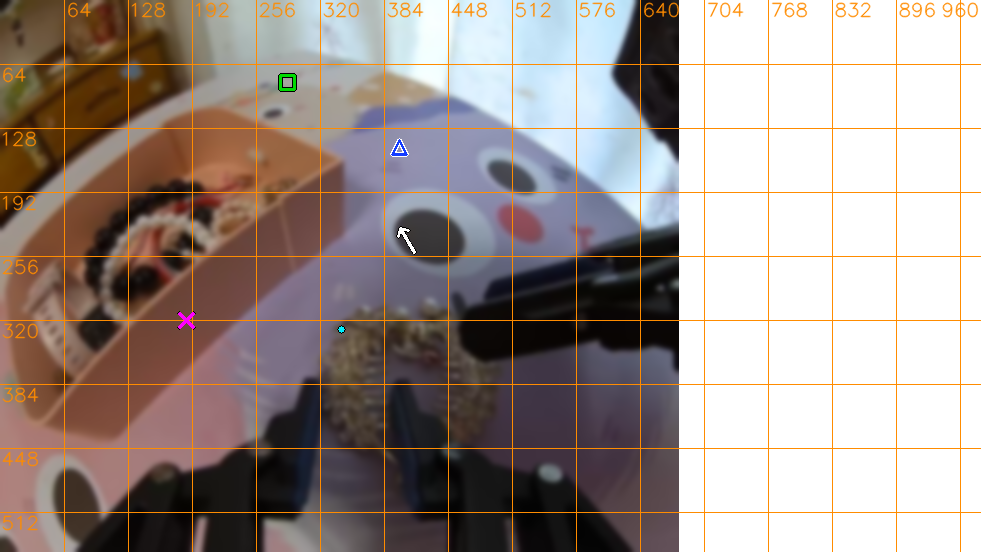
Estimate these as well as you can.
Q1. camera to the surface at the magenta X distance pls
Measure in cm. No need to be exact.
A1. 12

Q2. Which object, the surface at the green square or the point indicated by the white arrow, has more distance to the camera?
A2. surface at the green square

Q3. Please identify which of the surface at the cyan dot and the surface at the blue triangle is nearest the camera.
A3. surface at the cyan dot

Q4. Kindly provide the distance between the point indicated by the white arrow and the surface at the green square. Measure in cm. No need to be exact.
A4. 25

